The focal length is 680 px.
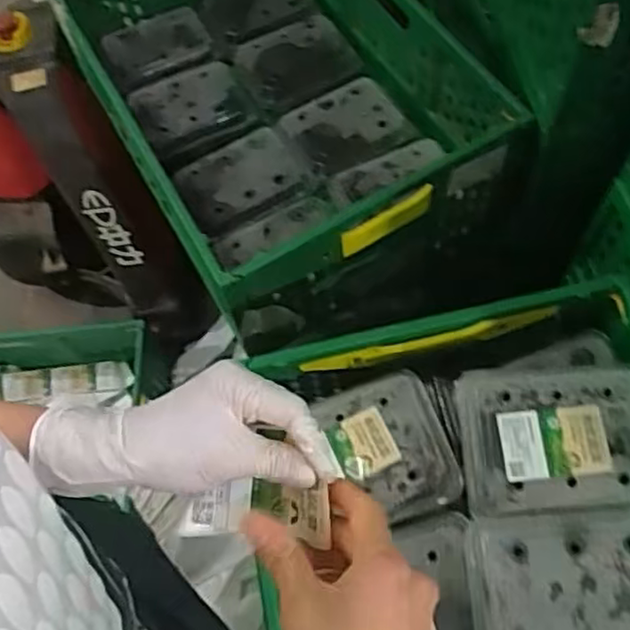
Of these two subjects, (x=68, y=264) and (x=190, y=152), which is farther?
(x=68, y=264)

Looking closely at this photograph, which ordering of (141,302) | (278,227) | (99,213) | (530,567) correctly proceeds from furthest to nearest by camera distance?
(141,302) → (99,213) → (278,227) → (530,567)

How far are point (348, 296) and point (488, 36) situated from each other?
1.432 ft

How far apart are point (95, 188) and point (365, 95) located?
46.7 cm

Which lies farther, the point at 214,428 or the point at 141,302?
the point at 141,302

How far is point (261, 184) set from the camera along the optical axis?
0.877m

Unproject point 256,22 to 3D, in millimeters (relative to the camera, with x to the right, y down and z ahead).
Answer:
(-92, -459, 1025)

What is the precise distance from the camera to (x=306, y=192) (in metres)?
0.884

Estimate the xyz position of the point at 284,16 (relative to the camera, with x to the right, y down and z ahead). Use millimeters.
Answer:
(-48, -464, 1012)

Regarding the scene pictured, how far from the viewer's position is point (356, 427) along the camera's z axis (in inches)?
25.48

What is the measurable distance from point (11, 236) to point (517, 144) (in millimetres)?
990

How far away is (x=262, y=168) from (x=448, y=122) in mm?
258

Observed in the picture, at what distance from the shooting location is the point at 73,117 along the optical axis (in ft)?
3.398

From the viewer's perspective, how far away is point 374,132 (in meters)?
0.914

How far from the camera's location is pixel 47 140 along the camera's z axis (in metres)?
1.075

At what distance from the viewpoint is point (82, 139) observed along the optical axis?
104.2 cm

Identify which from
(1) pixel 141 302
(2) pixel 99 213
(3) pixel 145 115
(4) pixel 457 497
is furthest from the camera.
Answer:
(1) pixel 141 302

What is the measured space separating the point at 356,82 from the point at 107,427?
0.709 m

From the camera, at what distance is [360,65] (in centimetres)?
98.2

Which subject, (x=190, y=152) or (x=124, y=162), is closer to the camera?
(x=190, y=152)

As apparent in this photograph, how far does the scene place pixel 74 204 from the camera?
1.157 meters

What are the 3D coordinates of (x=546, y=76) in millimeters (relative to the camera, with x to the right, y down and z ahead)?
(247, -255, 686)

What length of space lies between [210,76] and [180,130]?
105 mm
